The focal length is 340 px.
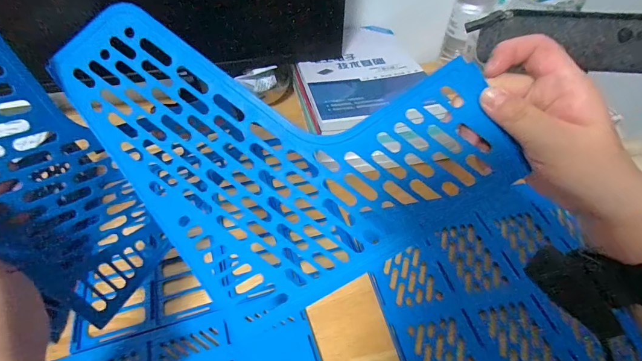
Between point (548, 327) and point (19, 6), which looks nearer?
point (548, 327)

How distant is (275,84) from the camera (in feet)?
1.906

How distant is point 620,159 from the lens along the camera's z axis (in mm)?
211

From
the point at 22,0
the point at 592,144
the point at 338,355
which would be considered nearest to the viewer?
the point at 592,144

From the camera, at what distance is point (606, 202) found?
223 mm

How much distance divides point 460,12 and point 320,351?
1.861 feet

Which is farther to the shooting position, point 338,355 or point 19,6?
point 19,6

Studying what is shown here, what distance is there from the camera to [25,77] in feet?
0.708

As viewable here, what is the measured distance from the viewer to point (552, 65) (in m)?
0.220

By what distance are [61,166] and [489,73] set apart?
31.3cm

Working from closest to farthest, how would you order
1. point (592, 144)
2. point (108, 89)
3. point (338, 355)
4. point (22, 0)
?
1. point (592, 144)
2. point (108, 89)
3. point (338, 355)
4. point (22, 0)

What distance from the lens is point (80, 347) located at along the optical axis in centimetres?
33.6

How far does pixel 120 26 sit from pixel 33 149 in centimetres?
10.7

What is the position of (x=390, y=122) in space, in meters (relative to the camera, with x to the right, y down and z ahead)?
(0.047, -0.040, 0.238)

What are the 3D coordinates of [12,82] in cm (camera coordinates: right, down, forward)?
(-20.3, -6.5, 21.0)

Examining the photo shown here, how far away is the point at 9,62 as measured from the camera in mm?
208

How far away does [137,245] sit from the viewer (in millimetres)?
306

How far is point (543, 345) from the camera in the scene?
355 mm

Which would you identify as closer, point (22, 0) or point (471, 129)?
point (471, 129)

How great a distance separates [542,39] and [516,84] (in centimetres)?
2.8

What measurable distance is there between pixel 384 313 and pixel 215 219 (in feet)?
0.723

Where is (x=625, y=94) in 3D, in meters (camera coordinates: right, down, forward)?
(0.961, -0.274, 1.164)

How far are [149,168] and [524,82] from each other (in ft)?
0.883
